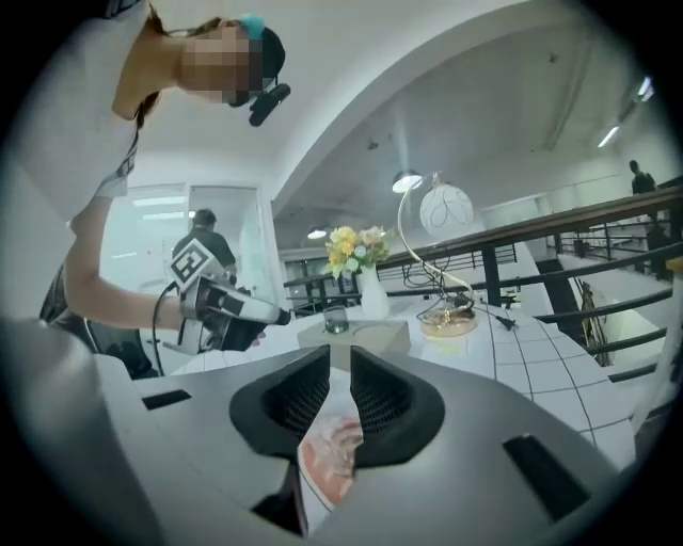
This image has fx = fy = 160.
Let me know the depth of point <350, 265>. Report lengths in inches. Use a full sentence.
The estimated depth of point <350, 265> from the camera is 18.5 in.
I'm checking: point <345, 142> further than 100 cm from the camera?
yes
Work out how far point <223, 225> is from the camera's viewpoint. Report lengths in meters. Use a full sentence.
The distance from the camera to point <223, 225> is 1.740 m.
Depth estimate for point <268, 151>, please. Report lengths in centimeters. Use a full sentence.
From where the picture was taken, point <268, 151> is about 197.9 cm away.
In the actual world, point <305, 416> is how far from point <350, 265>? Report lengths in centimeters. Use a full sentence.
The real-world distance between point <305, 416> and point <350, 265> is approximately 41.1 cm.
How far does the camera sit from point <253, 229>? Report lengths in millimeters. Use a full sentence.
From the viewpoint of this photo, point <253, 229> is 1975 mm away.
